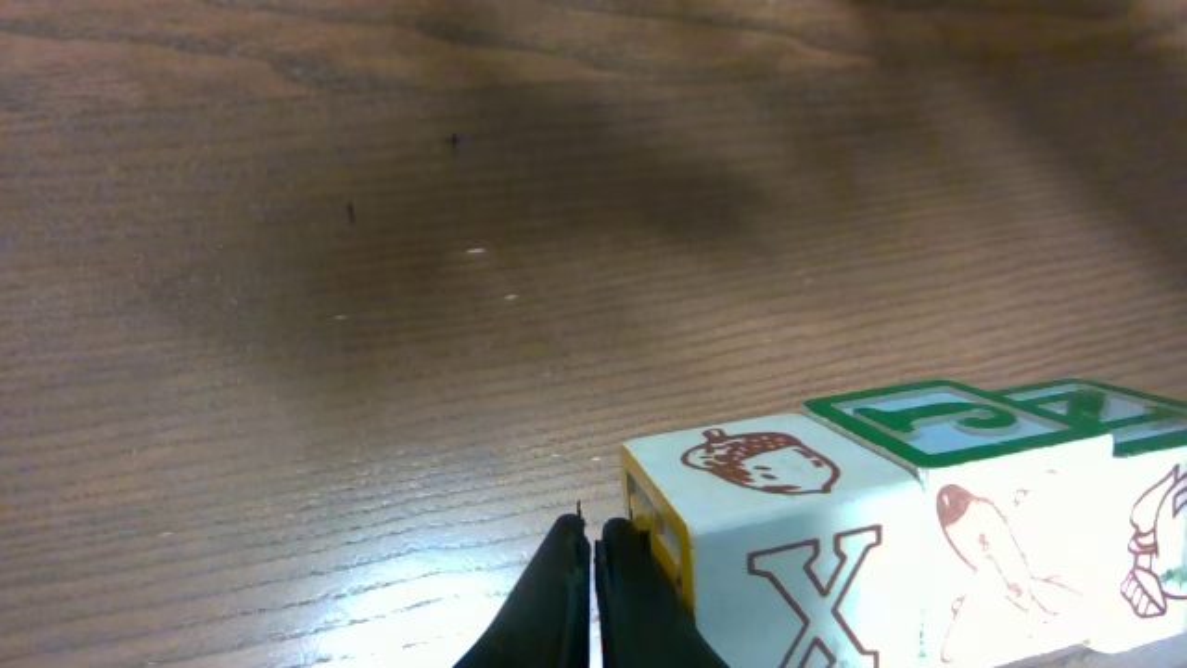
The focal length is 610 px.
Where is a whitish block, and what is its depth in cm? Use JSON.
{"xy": [776, 511], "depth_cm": 8.0}
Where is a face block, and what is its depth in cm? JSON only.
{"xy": [1139, 557], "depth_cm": 9.8}
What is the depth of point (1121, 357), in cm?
25.2
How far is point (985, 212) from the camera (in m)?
0.237
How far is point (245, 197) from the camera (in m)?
0.171
